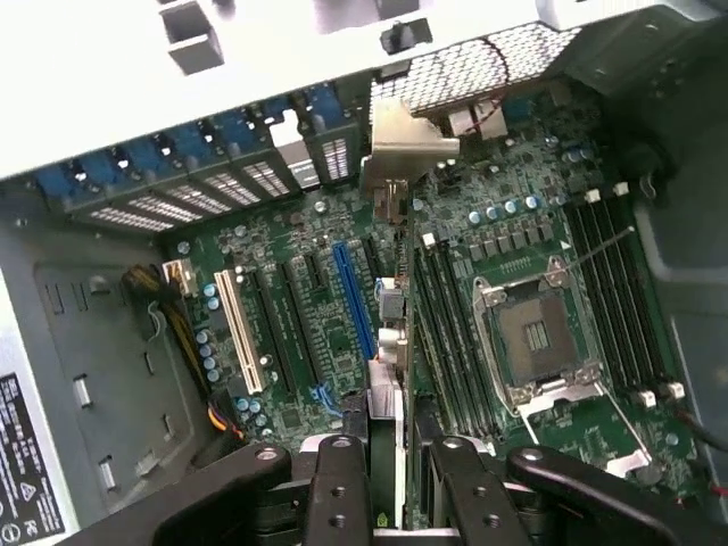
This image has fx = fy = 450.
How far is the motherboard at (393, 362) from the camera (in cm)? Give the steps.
Real size ≈ 30.7 cm
Opposite edges: (237, 413), (650, 281)
Size in the image = √((650 − 237)² + (413 − 281)²) = 434 px
Distance from the camera = focal length × real size ÷ size in the image = 450 × 30.7 ÷ 434 = 31.8 cm
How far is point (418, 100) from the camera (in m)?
0.257
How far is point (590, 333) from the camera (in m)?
0.317
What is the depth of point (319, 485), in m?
0.086
